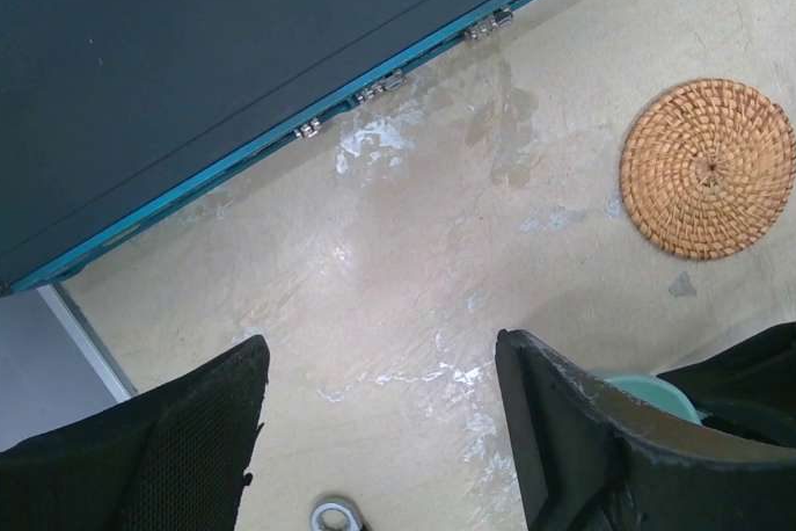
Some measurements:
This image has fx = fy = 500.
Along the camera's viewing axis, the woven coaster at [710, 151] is 29.5 centimeters out.
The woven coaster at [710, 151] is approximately 10.6 centimeters in width.
